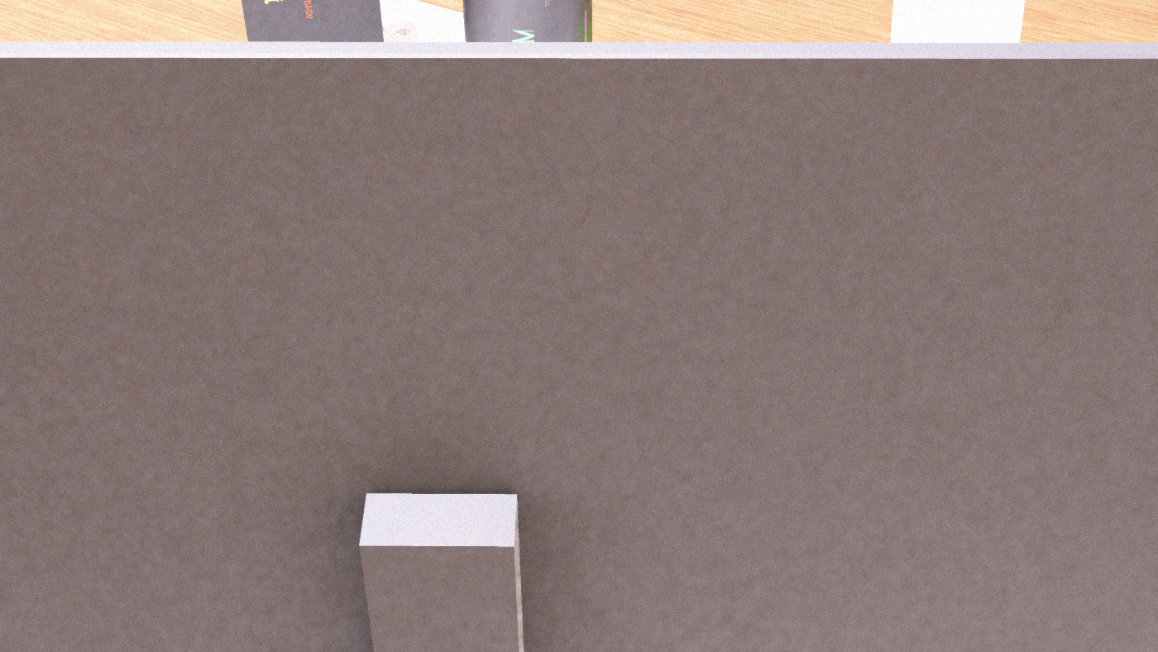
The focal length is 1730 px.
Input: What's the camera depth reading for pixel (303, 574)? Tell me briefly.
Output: The range from the camera to pixel (303, 574) is 66.8 centimetres.
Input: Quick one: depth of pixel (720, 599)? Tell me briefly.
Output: The distance between the lens and pixel (720, 599) is 67.5 centimetres.
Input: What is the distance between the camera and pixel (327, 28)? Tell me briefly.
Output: Pixel (327, 28) is at a depth of 123.8 centimetres.
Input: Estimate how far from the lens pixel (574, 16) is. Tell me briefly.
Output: The camera is separated from pixel (574, 16) by 115.1 centimetres.
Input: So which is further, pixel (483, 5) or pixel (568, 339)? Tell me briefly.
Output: Of pixel (483, 5) and pixel (568, 339), the one farther from the camera is pixel (483, 5).
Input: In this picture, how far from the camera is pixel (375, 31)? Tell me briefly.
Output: The camera sees pixel (375, 31) at a depth of 124.6 centimetres.
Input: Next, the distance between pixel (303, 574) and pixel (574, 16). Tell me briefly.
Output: A straight line from pixel (303, 574) to pixel (574, 16) would be 57.9 centimetres long.
